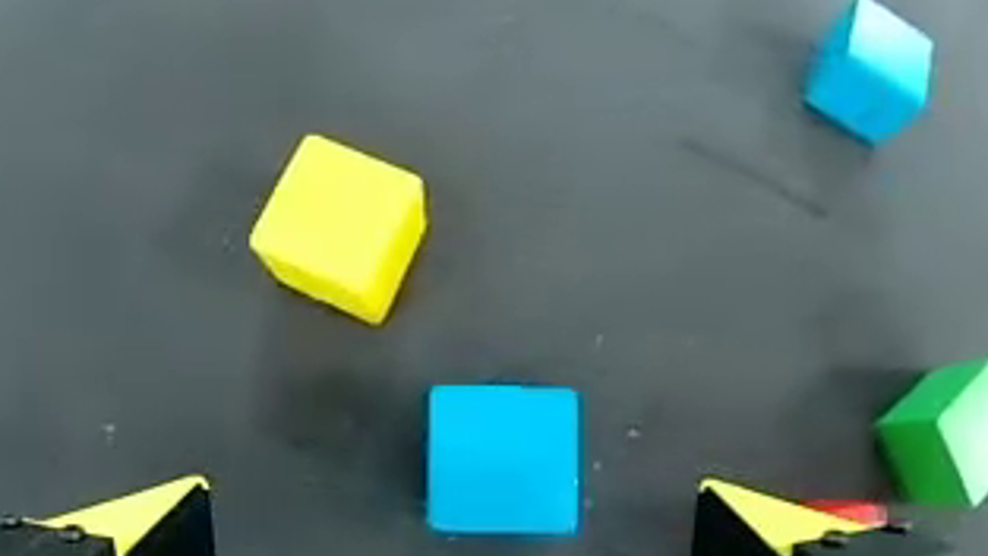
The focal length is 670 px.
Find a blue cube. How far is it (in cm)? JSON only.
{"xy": [506, 456], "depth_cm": 12.9}
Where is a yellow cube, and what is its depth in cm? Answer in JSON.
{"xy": [339, 225], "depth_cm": 14.3}
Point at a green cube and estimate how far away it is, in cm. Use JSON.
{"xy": [954, 431], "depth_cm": 12.8}
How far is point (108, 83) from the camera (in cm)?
18.8
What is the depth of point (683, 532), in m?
0.15
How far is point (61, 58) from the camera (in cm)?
19.1
